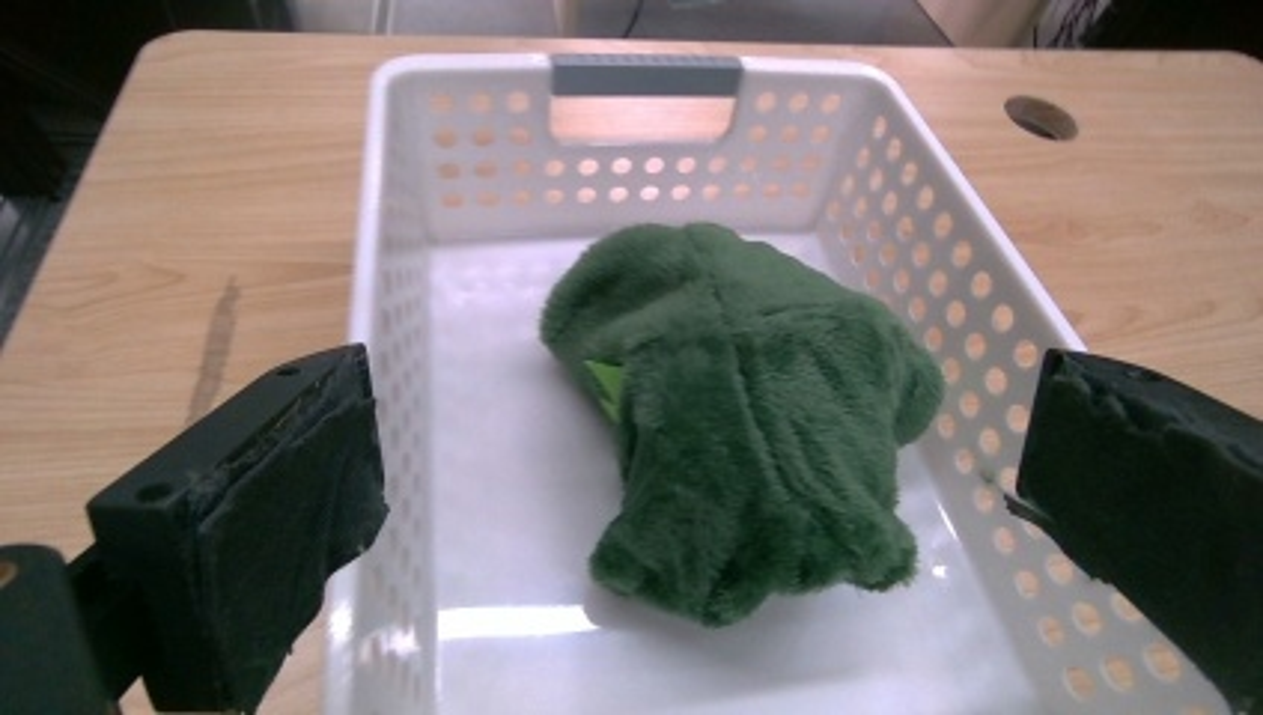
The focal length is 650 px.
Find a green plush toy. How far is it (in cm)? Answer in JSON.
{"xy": [755, 373], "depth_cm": 18.4}
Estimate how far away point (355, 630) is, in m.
0.13
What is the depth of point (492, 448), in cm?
23.9
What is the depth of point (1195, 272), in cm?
35.5
